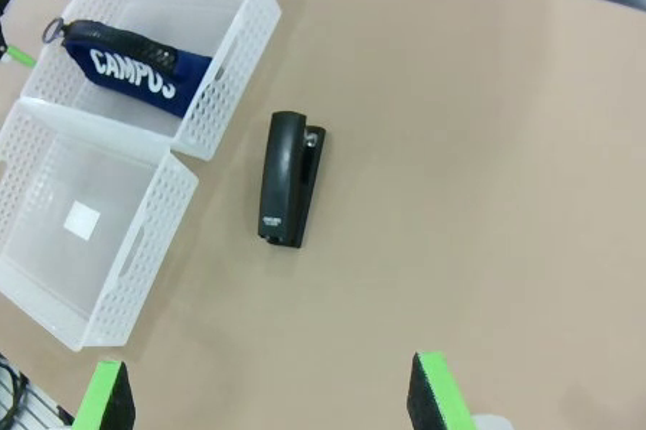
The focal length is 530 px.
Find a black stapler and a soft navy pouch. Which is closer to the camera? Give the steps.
Black stapler: pixel (296, 145), depth ≈ 44.9 cm
Soft navy pouch: pixel (162, 74), depth ≈ 52.5 cm
Depths: 44.9 < 52.5
Closer: black stapler
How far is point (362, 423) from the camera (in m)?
0.40
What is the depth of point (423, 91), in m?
0.47
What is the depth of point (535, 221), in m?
0.39
